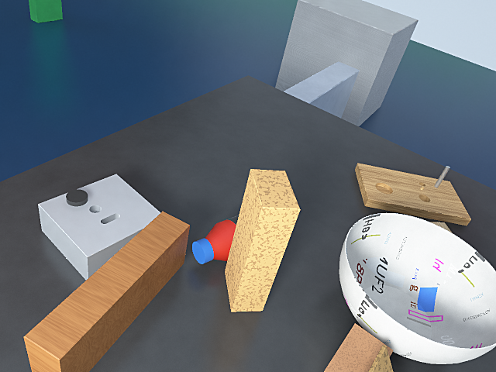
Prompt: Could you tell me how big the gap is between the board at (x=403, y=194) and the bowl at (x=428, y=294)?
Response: approximately 0.14 m

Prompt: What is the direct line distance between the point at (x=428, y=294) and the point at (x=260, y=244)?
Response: approximately 0.28 m

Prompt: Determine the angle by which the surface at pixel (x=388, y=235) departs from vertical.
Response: approximately 19°

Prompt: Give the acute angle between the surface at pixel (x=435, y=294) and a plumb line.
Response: approximately 44°

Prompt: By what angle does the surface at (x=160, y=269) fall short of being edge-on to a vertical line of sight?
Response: approximately 0°

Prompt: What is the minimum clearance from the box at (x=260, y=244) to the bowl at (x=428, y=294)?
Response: approximately 0.08 m

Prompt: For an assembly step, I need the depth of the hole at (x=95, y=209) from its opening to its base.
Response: approximately 0.01 m

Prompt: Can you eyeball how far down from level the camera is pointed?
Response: approximately 37°

